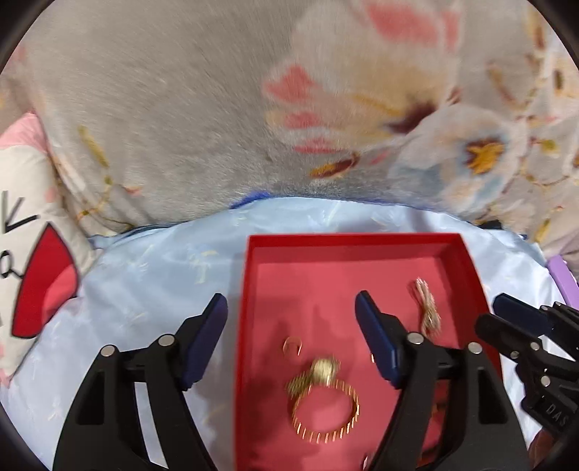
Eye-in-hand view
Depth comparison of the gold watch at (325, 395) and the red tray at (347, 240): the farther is the red tray.
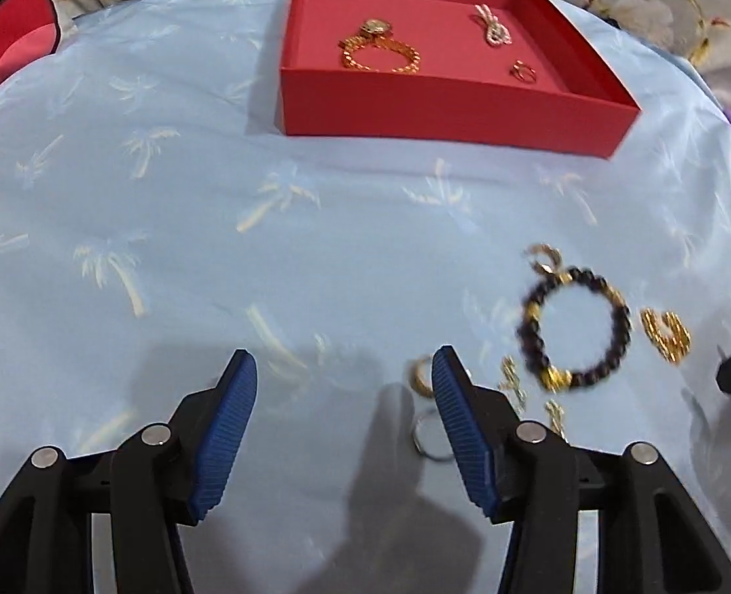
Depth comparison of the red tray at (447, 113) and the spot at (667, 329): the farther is the red tray at (447, 113).
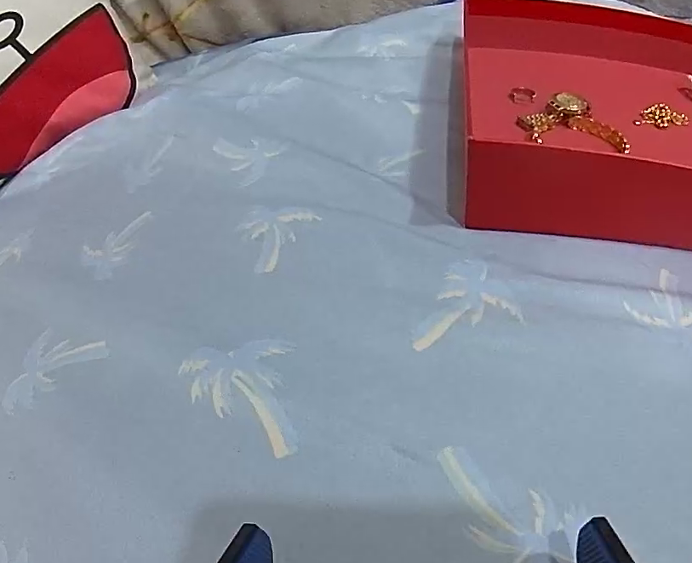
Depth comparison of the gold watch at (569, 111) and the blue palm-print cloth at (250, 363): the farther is the gold watch.
